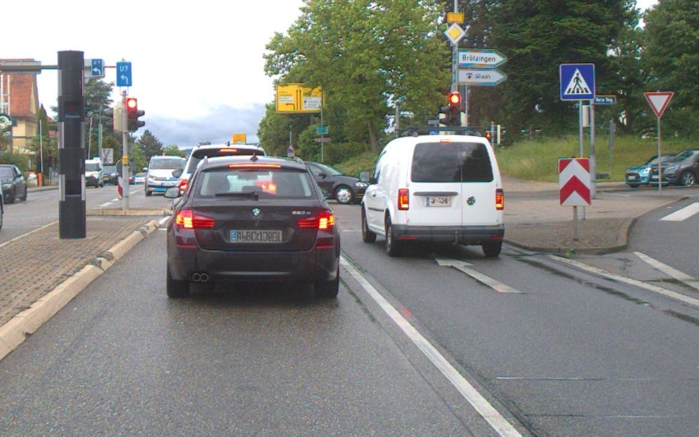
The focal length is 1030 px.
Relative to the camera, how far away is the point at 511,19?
68.0m

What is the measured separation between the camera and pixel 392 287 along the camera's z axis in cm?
1231

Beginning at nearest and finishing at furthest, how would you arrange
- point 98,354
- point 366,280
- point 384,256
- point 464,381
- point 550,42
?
point 464,381, point 98,354, point 366,280, point 384,256, point 550,42

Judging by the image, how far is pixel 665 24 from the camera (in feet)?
199

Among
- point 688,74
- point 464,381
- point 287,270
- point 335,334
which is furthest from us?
point 688,74

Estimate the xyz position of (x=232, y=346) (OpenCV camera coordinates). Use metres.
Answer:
(-0.94, 0.98, 8.27)

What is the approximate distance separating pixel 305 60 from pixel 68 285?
1978 inches

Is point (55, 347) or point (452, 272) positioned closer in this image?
point (55, 347)

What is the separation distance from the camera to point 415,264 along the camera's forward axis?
49.7ft

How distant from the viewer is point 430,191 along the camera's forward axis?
611 inches

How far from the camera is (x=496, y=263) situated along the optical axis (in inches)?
604

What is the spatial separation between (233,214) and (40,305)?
6.63 feet

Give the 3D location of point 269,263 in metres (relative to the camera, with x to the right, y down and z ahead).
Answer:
(-0.79, 0.42, 10.17)

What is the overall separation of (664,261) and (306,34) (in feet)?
152

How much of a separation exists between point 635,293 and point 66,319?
6274 mm

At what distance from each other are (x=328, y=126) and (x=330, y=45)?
347 inches

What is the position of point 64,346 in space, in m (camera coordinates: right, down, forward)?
(-2.32, 0.99, 8.32)

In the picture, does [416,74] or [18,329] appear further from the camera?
[416,74]

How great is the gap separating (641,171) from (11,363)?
143ft

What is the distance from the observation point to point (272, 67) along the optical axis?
63.6 m

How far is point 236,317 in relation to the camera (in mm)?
9868

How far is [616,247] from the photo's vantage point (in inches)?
670

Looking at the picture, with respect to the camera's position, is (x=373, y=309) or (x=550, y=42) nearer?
(x=373, y=309)
